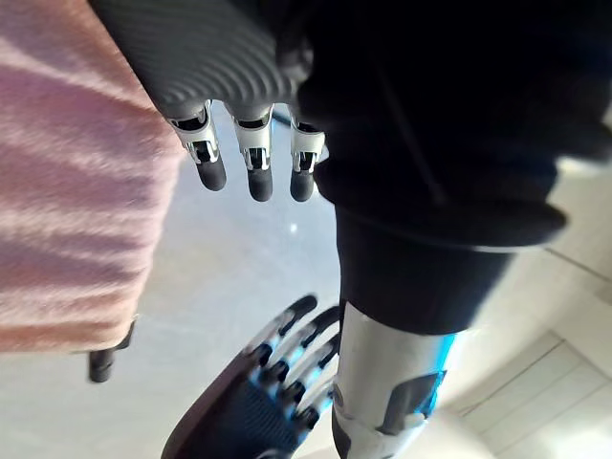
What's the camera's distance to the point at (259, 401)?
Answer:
6.2 in
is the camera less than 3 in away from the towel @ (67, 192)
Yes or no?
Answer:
no
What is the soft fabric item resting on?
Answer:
On a pale, smooth surface
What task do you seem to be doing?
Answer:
I seem to be handling or folding a piece of cloth on a table.
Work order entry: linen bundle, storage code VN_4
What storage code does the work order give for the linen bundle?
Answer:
The storage code for the linen bundle is VN_4.
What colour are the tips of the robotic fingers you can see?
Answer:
The fingertips are black.
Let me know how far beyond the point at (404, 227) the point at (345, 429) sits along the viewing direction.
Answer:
3.0 in
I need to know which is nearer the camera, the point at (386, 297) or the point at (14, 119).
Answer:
the point at (386, 297)
